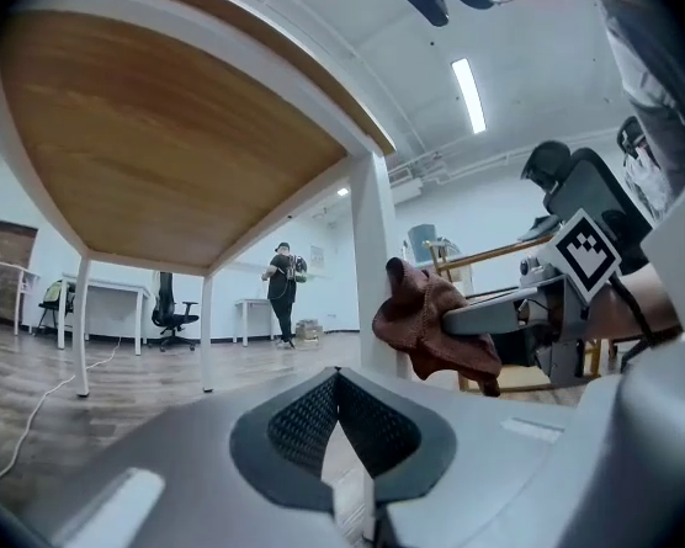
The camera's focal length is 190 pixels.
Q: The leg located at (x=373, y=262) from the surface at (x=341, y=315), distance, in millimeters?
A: 4593 mm
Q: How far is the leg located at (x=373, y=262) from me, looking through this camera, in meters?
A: 0.236 m
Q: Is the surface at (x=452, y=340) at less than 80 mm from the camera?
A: No
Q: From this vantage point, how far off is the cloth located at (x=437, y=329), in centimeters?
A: 18.0 cm
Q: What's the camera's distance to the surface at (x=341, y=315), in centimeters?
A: 469.7 cm
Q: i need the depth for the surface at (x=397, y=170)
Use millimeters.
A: 3137 mm
